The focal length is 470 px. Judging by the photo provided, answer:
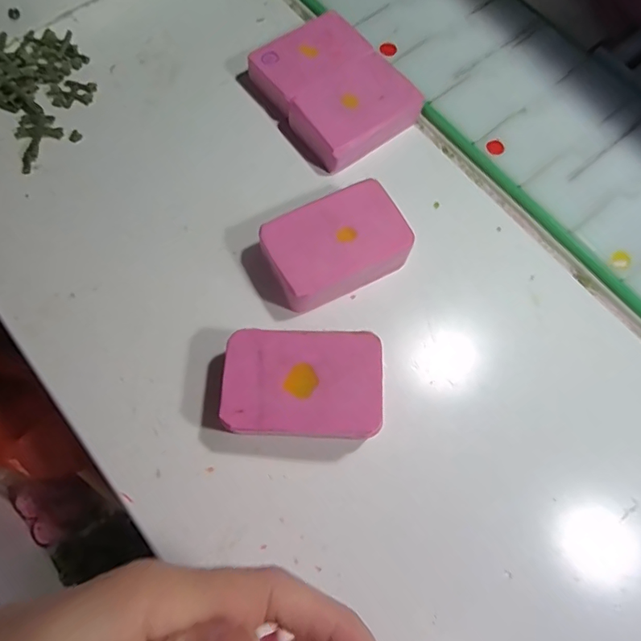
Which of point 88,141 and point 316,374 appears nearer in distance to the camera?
point 316,374

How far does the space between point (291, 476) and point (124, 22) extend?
303 mm

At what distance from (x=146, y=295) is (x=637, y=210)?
279 mm

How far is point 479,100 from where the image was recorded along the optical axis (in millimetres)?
290

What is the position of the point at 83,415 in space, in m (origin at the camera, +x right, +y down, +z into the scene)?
(-0.112, 0.045, 0.222)

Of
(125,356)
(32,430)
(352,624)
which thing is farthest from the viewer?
(32,430)

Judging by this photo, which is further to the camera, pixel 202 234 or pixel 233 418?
pixel 202 234

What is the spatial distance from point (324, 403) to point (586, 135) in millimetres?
232

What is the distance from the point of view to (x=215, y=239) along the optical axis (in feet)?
0.846

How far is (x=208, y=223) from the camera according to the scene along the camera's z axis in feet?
0.854

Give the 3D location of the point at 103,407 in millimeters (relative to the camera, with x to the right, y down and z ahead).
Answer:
(-103, 42, 224)

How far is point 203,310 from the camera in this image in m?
0.244

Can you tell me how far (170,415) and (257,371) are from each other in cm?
5.2

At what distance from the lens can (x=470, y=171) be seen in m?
0.286

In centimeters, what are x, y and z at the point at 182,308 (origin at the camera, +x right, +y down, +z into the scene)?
(-7.2, -0.6, 24.5)

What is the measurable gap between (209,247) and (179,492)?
4.93 inches

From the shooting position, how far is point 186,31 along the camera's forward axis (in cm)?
30.7

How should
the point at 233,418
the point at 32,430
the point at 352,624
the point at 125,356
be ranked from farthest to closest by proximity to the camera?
the point at 32,430, the point at 125,356, the point at 233,418, the point at 352,624

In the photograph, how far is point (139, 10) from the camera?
311 mm

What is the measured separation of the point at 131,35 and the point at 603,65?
0.311m

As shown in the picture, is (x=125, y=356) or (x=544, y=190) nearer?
(x=125, y=356)

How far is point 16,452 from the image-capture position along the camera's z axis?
0.263m

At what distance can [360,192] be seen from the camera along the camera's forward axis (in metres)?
0.248
